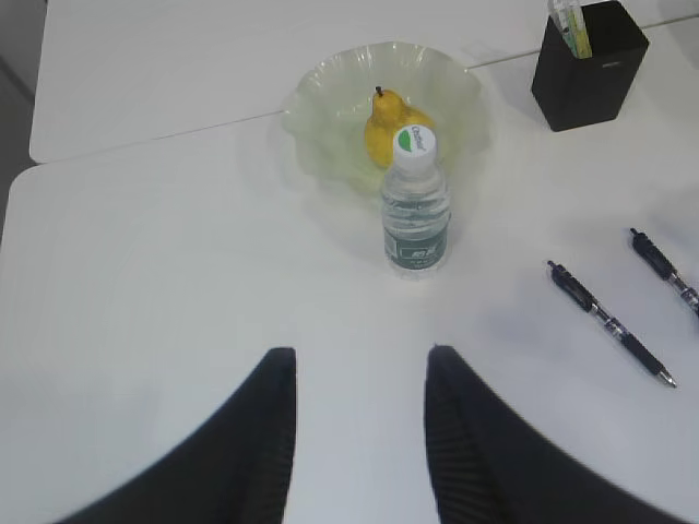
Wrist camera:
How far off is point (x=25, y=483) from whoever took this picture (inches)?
18.4
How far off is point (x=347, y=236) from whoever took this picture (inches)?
22.1
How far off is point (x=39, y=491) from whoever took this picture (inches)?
18.2
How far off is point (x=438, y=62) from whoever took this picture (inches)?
24.1
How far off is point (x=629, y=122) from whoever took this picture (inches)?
23.5
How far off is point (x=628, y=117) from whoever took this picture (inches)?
23.7
